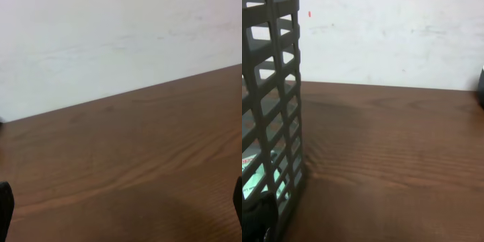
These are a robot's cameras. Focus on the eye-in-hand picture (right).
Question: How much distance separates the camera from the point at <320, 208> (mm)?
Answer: 288 millimetres

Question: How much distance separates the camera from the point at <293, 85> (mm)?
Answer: 211 millimetres

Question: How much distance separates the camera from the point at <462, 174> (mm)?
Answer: 328 millimetres

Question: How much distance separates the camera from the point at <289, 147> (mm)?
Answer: 229 millimetres

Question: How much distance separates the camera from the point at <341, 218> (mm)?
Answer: 275 millimetres

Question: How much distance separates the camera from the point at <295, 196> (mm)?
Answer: 287 millimetres

